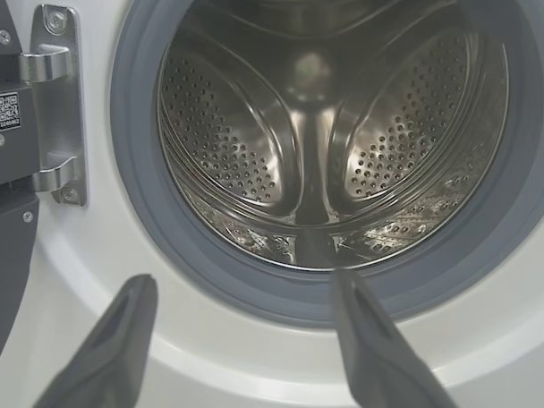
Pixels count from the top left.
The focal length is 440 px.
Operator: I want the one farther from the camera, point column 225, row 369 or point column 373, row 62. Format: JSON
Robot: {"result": "point column 373, row 62"}
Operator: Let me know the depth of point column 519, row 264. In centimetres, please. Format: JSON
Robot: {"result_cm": 36.1}
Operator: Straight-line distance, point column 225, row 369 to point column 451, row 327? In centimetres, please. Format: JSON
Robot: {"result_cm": 20.8}
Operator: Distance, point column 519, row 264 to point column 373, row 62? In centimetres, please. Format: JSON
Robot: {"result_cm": 35.6}
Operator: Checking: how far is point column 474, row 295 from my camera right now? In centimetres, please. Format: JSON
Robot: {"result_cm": 37.5}
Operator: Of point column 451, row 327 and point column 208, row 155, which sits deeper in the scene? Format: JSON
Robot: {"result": "point column 208, row 155"}
